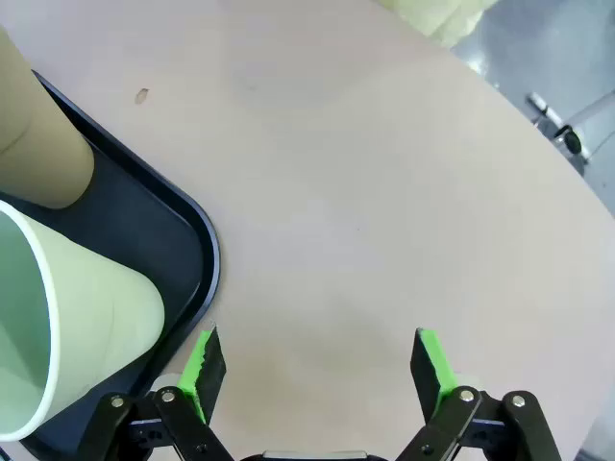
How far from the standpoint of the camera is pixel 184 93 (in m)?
0.269

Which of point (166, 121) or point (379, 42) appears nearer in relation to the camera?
point (166, 121)

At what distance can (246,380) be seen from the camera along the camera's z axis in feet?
0.782

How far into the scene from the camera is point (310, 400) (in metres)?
0.241

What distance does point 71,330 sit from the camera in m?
0.092

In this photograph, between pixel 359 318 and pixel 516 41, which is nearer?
pixel 359 318

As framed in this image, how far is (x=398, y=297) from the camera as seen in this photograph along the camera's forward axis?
0.861ft

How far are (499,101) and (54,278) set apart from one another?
0.391 meters

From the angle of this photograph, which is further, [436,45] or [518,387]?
[436,45]

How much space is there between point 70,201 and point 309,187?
7.70 inches

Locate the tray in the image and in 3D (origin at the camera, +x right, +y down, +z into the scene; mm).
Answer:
(187, 241), at (-89, 2, 248)

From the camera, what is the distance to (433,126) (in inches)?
11.53

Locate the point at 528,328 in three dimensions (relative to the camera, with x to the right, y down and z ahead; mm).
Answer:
(203, 84, 273)

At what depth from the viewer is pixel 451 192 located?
0.930 feet

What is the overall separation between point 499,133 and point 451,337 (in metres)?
0.204

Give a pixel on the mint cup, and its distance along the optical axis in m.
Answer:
(91, 318), 0.110 m

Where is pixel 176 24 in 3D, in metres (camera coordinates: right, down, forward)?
(-0.130, -0.210, 0.280)

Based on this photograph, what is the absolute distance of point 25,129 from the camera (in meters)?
0.141

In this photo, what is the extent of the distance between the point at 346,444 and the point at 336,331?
0.302 ft
